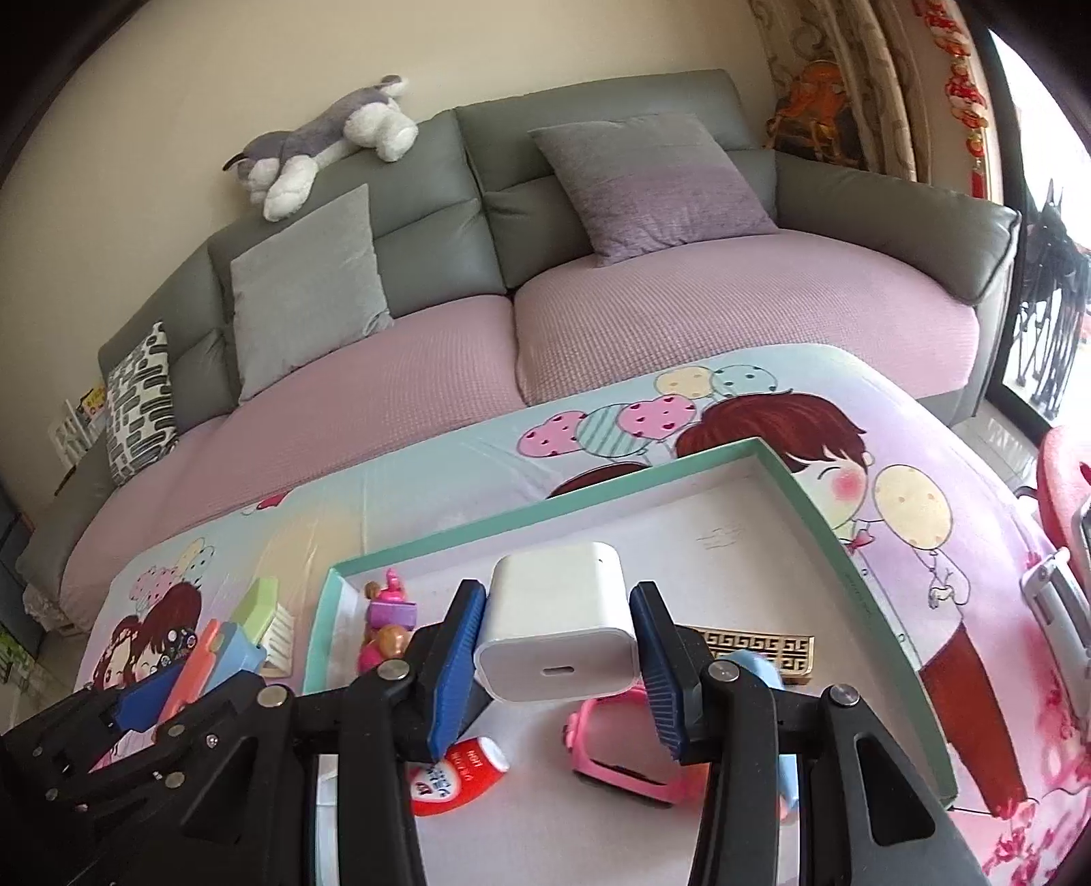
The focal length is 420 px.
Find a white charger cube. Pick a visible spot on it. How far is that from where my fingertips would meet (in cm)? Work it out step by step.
Where the fingertips would meet: pixel (556, 597), depth ≈ 12.9 cm
White charger cube: pixel (560, 624), depth ≈ 9.8 cm
Ahead = object depth - fingertip depth = 9.8 - 12.9 = -3.1 cm
Right of the fingertips ≈ 0.1 cm
Down from the fingertips ≈ -0.2 cm
Total distance = √(ahead² + right² + down²) = √((-3.1)² + 0.1² + (-0.2)²) = 3.1 cm
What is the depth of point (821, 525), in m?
0.183
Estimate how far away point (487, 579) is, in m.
0.248
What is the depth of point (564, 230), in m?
0.769
